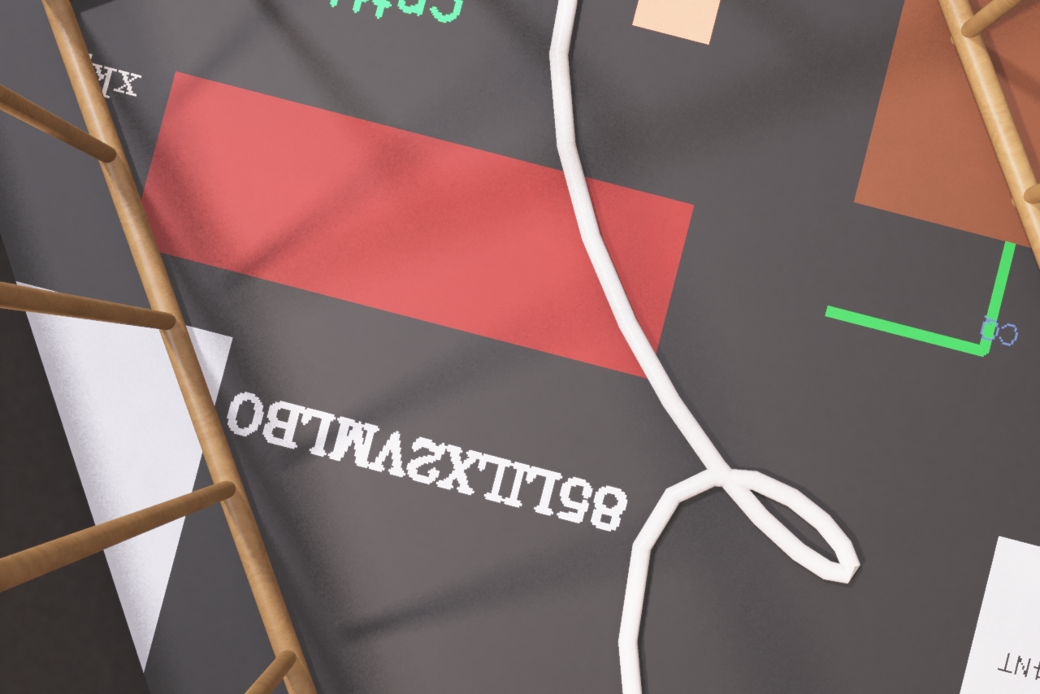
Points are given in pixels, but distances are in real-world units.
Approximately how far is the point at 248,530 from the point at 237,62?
5.18 inches

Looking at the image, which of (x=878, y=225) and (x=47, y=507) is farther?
(x=878, y=225)

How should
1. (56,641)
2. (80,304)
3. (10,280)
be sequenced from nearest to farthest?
(80,304)
(56,641)
(10,280)

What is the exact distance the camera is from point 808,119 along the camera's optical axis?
1.083 ft

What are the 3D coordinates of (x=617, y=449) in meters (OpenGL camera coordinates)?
(0.027, -0.029, -0.328)

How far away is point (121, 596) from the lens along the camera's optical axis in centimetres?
32.7

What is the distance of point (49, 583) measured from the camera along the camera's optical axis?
28.6 cm

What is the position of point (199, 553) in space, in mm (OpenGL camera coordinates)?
(-90, -58, -327)

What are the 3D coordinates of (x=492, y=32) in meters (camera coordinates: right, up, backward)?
(-0.008, 0.089, -0.331)

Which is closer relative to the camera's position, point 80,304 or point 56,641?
point 80,304

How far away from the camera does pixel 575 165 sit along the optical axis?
325 mm

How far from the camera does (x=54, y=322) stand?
329 millimetres

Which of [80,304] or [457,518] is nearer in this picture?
[80,304]

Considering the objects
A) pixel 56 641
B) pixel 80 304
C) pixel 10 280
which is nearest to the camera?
pixel 80 304

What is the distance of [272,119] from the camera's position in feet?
1.083

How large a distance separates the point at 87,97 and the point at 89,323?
63 mm

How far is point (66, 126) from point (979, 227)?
0.246m

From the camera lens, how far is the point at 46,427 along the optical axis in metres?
0.315

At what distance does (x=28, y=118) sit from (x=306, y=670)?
161 mm

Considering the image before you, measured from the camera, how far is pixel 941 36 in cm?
33.1

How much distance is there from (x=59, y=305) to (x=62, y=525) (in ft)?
0.289

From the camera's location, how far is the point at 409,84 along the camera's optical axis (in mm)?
330

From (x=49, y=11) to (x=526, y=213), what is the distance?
14.3 centimetres
